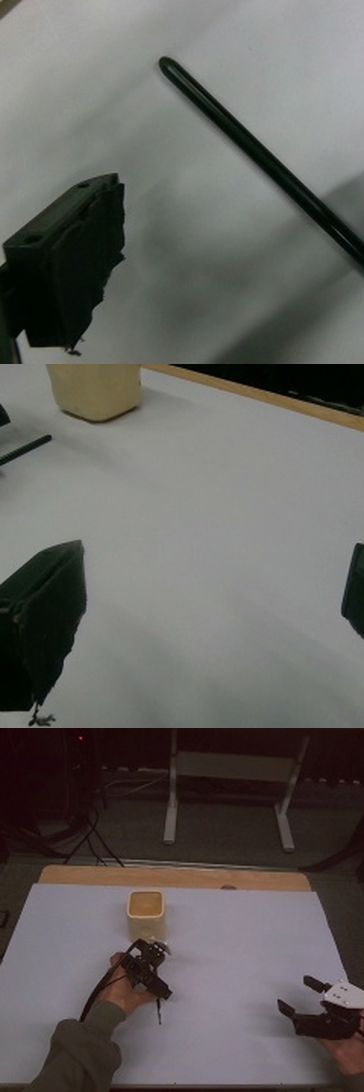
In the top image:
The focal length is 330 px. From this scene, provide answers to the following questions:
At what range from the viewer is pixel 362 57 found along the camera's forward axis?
0.313ft

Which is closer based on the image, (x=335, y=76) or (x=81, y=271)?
(x=81, y=271)

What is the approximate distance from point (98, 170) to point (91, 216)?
0.116ft

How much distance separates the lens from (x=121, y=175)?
4.31 inches

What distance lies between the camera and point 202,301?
4.17 inches

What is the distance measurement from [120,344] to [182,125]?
75 millimetres

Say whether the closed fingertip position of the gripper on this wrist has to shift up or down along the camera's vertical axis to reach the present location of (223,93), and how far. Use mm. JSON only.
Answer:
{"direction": "up", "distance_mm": 35}

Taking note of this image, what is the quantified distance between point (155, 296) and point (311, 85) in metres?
0.084

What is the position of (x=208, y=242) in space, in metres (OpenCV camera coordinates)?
(0.009, 0.019, 0.105)

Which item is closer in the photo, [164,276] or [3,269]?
[3,269]

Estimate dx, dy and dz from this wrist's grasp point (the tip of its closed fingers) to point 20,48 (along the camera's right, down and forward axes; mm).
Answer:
(-78, -50, 4)

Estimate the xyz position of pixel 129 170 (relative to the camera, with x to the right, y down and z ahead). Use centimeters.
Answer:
(-1.6, -0.4, 10.9)

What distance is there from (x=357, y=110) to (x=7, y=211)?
0.118 m

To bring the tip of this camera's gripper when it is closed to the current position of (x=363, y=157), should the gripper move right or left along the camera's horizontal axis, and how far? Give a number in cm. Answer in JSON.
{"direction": "right", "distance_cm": 3.1}

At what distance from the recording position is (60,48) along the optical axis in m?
0.112

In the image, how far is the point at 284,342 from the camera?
0.333 ft

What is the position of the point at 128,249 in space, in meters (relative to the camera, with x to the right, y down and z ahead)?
(-0.017, 0.022, 0.110)

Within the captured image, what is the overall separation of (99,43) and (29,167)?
0.153 feet

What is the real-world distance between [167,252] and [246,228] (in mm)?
27

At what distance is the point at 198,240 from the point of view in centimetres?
10.6

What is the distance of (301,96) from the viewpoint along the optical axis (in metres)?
0.099

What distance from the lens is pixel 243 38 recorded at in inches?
4.00

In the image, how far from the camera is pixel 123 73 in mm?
109

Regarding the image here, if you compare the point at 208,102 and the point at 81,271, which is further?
the point at 208,102

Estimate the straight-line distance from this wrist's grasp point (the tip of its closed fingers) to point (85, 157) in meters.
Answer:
0.058
